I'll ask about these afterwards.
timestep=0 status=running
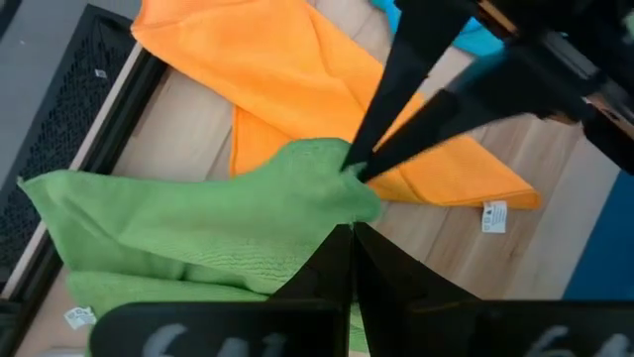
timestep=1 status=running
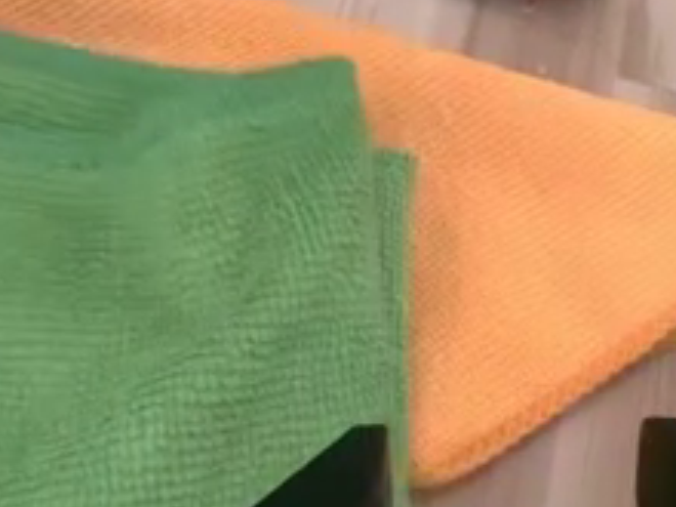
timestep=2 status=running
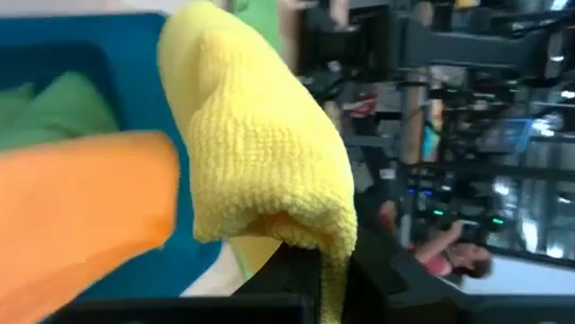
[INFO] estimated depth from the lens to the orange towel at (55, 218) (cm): 17.0
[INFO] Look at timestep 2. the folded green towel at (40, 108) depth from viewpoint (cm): 21.0
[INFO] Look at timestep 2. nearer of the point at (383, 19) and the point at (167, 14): point at (167, 14)
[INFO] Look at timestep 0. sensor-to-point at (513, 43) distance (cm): 9.3
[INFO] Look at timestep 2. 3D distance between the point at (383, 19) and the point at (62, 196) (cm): 41.4
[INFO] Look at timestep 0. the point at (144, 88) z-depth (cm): 32.5
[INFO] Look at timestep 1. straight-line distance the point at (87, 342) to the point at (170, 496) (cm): 2.8
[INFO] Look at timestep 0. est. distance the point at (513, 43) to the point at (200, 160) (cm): 29.3
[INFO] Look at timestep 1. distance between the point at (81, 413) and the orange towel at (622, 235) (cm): 10.6
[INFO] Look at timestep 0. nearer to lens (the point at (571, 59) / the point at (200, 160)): point at (571, 59)
